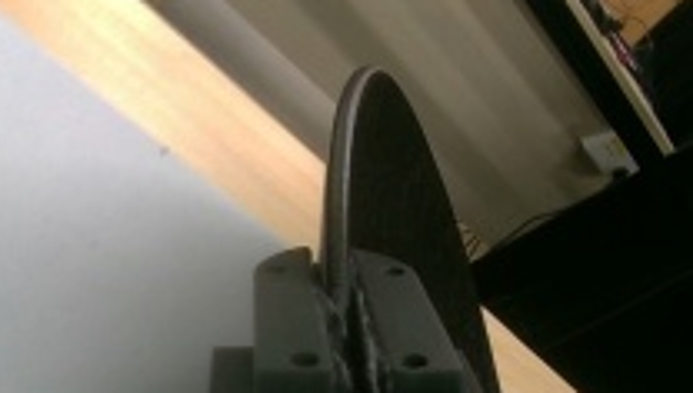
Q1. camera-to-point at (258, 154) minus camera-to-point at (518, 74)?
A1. -1.32 meters.

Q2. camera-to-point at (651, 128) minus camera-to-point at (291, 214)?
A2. 0.98 meters.

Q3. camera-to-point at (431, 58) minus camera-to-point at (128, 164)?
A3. 1.39 meters.

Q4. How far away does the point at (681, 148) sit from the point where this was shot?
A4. 1.33 meters.

